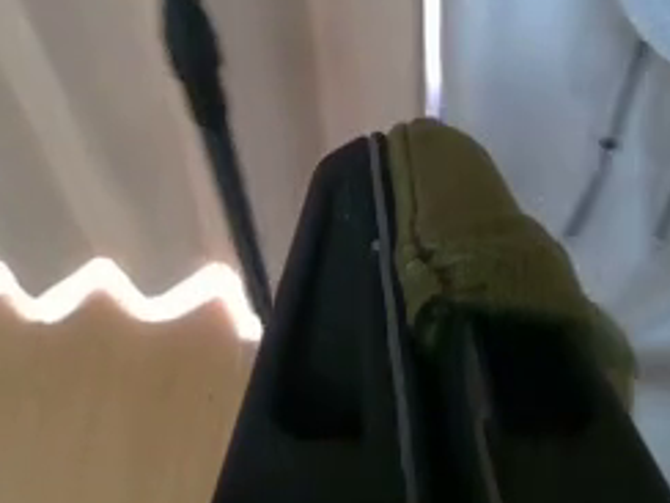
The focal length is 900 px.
straight-line distance pixel [113, 276] to pixel [6, 75] (mm): 535
farther from camera (pixel [113, 276] vs pixel [649, 311]): pixel [113, 276]
range pixel [64, 254] to pixel [509, 17] (mm): 822
pixel [531, 83] vs pixel [6, 75] closest: pixel [531, 83]
measured depth of pixel [64, 254] (mm): 1252
viewer distance to pixel [111, 221] (mm): 1159
